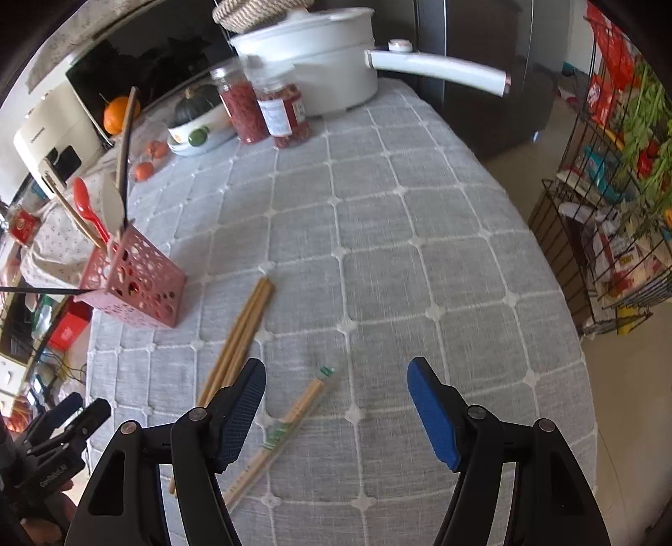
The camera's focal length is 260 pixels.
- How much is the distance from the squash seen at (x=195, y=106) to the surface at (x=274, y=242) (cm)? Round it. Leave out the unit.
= 32
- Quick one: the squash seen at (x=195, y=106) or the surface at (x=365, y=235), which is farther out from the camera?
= squash seen at (x=195, y=106)
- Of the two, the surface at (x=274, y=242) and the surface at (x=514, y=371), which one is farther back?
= surface at (x=274, y=242)
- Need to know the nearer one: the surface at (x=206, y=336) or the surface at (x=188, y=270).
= surface at (x=206, y=336)
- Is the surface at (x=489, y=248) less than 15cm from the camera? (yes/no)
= No.
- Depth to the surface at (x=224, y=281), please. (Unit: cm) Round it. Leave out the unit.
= 24
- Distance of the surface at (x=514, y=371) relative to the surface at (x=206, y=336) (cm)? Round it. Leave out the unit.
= 27
